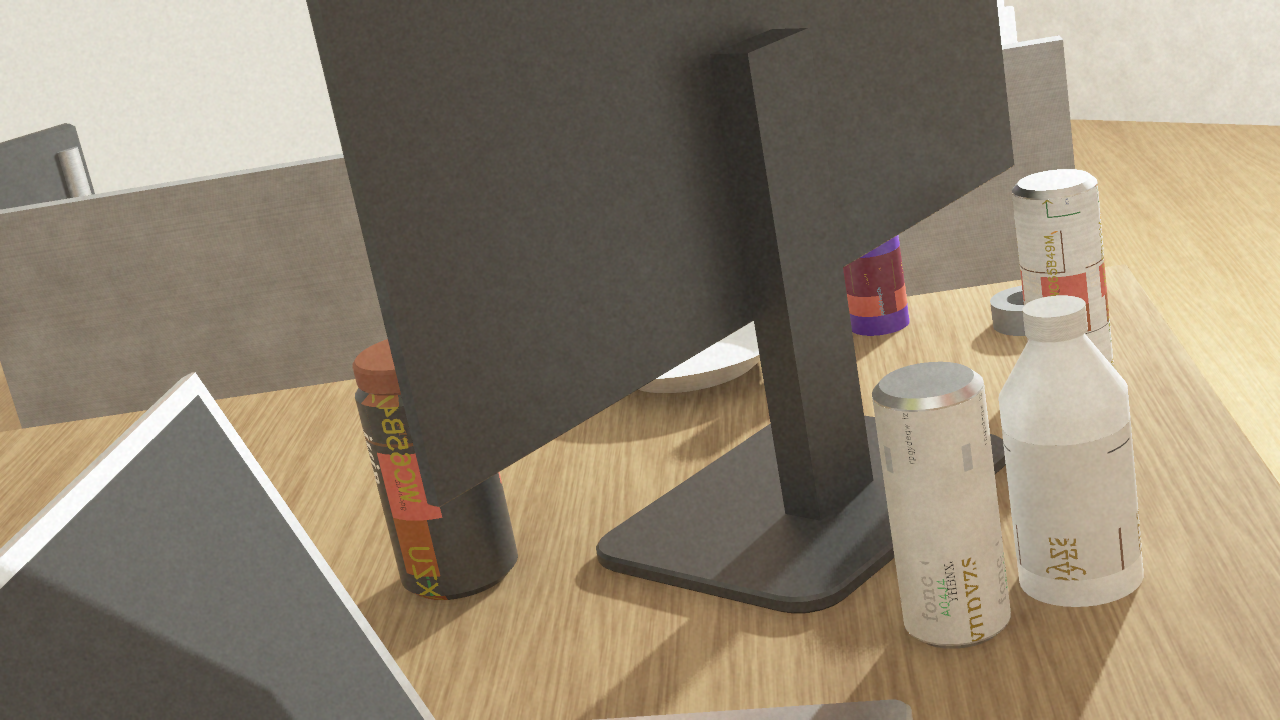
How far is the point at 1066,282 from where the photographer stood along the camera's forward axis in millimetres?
1091

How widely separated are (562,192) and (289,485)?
1.486ft

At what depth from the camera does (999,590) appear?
33.11 inches

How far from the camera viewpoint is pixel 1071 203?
3.521 ft

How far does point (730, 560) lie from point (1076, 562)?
0.638 ft

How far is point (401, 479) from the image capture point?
96.4cm

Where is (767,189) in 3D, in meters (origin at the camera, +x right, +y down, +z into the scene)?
(0.068, -0.090, 0.916)

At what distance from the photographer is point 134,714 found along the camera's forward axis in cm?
64.8

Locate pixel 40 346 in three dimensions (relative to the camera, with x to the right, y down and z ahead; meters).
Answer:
(-0.589, -0.013, 1.694)

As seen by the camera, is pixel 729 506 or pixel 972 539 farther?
pixel 729 506

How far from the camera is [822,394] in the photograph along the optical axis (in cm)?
97.1

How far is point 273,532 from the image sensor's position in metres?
0.786

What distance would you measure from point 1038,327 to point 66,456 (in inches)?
32.27

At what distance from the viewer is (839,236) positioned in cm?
101.4

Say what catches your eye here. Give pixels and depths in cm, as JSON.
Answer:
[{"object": "monitor", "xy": [658, 238], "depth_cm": 89.2}, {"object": "can", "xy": [1063, 245], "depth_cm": 108.2}]

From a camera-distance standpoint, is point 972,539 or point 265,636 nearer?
point 265,636

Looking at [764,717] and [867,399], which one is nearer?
[764,717]

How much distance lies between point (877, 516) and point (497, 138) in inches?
12.87
